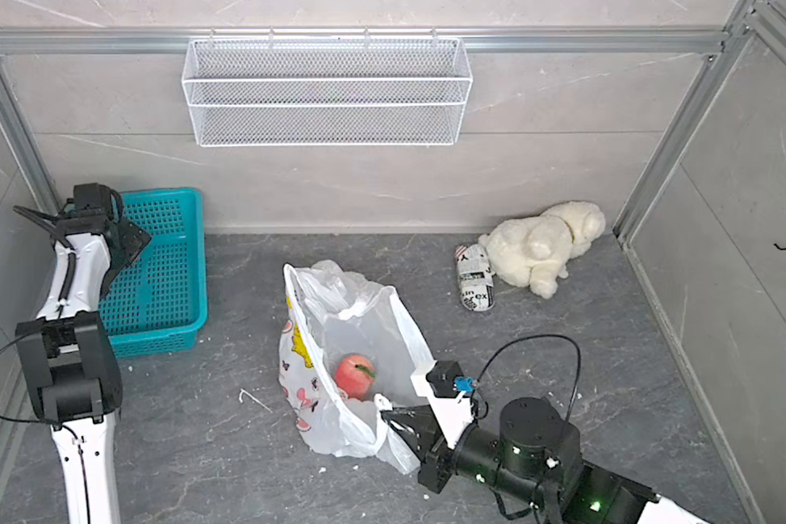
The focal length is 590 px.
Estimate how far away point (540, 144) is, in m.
1.105
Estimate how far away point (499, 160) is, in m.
1.133
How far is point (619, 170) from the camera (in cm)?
116.1
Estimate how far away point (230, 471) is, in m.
0.910
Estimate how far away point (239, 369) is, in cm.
102.9
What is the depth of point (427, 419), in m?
0.636
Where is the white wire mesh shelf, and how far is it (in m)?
(399, 77), 0.938 m
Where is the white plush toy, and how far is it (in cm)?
(529, 252), 106.0 cm
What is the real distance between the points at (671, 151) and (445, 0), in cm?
53.0
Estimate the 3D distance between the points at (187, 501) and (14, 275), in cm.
48.5
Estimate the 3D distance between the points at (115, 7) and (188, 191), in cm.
36.1
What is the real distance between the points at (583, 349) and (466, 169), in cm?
39.7
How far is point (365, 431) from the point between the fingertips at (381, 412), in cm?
4.4
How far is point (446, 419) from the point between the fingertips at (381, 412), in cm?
10.9
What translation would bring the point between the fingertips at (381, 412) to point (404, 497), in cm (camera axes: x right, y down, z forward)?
5.4, 16.3, 16.2
